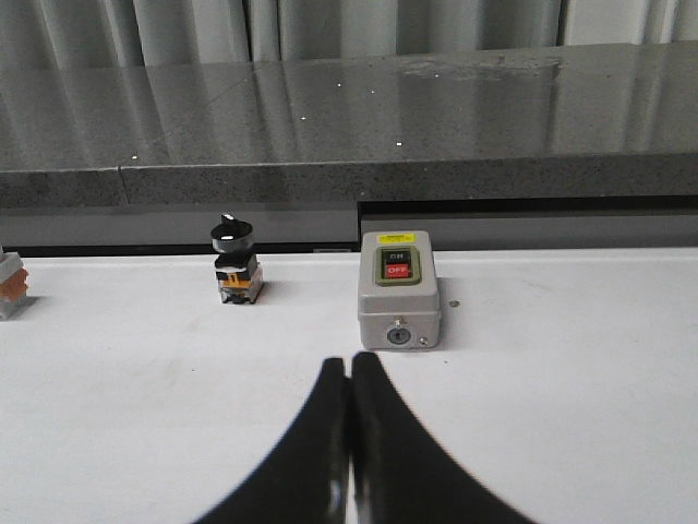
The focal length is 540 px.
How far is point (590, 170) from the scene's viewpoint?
1.526 feet

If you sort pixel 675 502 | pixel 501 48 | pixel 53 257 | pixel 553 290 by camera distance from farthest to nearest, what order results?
pixel 501 48
pixel 53 257
pixel 553 290
pixel 675 502

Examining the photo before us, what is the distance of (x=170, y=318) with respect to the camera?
0.452m

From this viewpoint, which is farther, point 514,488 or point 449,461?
point 514,488

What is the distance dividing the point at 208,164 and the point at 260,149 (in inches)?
2.28

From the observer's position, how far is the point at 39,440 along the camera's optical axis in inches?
13.43

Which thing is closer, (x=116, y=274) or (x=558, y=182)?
(x=558, y=182)

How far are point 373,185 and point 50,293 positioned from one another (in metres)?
0.313

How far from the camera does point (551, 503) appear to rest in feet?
0.922

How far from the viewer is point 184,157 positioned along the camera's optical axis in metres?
0.524

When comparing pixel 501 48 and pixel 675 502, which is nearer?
pixel 675 502

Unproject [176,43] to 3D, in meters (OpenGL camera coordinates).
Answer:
(-0.340, 0.413, -1.085)

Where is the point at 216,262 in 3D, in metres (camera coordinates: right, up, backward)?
(-0.108, -0.011, -0.448)

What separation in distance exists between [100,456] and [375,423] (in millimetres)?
304

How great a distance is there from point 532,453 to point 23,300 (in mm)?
438

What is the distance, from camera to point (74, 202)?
52.6 cm

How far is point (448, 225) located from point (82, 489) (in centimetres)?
36.3

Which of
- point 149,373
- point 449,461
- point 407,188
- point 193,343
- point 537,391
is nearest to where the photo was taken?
point 449,461

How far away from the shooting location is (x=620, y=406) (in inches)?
13.26

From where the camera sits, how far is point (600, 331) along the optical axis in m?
0.403

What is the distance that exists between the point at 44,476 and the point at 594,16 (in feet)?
3.517

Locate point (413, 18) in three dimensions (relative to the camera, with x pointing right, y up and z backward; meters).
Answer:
(0.133, 0.448, -1.049)

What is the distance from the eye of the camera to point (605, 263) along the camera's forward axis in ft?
1.599
